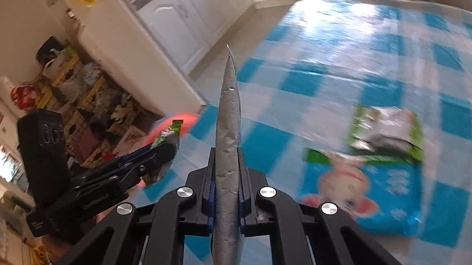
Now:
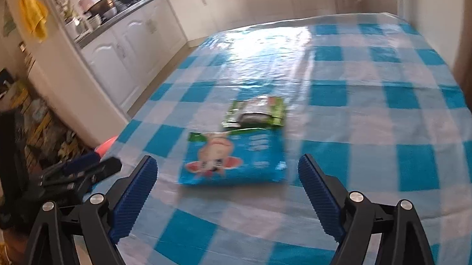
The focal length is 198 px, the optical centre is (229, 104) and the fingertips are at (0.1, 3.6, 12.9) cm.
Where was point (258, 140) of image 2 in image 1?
[397, 178]
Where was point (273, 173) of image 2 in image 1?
[407, 225]
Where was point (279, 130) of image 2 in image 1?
[419, 167]
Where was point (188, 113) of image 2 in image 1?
[293, 111]
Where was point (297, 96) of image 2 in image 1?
[429, 114]
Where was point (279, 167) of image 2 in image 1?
[415, 218]
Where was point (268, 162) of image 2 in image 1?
[406, 213]
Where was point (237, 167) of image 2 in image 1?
[373, 215]
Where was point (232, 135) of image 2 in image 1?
[367, 165]
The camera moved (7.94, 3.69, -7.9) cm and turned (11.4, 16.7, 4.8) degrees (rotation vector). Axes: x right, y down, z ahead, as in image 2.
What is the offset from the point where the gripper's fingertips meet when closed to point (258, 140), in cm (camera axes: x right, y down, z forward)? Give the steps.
Match in image 1: (397, 178)
Lens distortion: too large to triangulate
Estimated depth ≈ 21.2 cm
Right of the camera = (x − centre x) × depth / focal length = (258 − 229) × 21.2 / 198 = 3.1 cm
Down from the camera = (y − centre y) × depth / focal length = (140 − 104) × 21.2 / 198 = 3.9 cm
From the fingertips = (right, down, depth) − fingertips = (3.1, 3.9, 21.2) − (0.1, 3.6, 12.9) = (3.0, 0.3, 8.3) cm
Between the fingers? no
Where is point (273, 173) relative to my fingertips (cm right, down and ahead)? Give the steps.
Match in image 1: (407, 225)
Lens distortion: too large to triangulate
Estimated depth ≈ 18.0 cm
Right of the camera ≈ 4.3 cm
Down from the camera ≈ 6.6 cm
From the fingertips = (right, down, depth) − fingertips = (4.3, 6.6, 18.0) − (0.1, 3.6, 12.9) = (4.2, 3.0, 5.1) cm
Between the fingers? no
